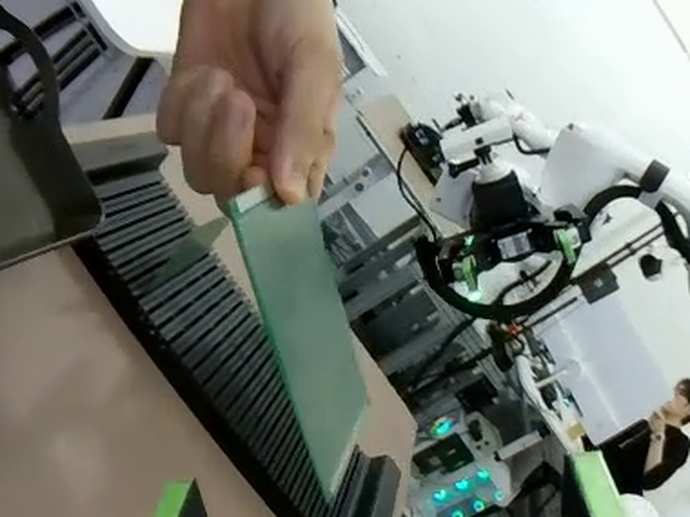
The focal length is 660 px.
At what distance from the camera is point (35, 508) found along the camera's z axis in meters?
0.357

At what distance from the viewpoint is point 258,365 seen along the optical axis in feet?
2.134

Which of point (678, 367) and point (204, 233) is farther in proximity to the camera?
point (678, 367)

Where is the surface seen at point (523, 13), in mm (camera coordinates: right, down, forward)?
(1058, -1480, 3667)

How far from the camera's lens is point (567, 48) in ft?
12.119

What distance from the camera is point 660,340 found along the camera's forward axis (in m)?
4.238

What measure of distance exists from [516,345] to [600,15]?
7.414 feet

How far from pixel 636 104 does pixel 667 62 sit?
1.106ft

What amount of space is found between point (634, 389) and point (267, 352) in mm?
2288

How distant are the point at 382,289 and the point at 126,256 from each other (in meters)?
2.149

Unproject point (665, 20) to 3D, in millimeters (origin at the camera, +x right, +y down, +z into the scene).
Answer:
(1930, -1474, 3506)

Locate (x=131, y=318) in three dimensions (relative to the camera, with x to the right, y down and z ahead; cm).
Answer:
(-18.3, 5.0, 54.3)

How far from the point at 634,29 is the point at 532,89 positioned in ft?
2.459

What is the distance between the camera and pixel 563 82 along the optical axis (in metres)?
3.775

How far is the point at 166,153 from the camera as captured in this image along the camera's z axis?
0.685m

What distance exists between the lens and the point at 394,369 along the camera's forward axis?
102.25 inches

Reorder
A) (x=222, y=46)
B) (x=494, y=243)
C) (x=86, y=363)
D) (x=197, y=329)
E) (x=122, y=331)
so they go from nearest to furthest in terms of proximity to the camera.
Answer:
(x=222, y=46)
(x=86, y=363)
(x=122, y=331)
(x=197, y=329)
(x=494, y=243)

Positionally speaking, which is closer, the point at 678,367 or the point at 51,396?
the point at 51,396

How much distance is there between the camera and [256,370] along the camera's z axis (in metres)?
0.645

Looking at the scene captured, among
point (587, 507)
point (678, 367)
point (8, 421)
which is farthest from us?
point (678, 367)

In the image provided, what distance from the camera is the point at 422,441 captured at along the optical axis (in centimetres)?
270.6

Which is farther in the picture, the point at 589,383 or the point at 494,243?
the point at 589,383

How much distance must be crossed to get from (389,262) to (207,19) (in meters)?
2.506
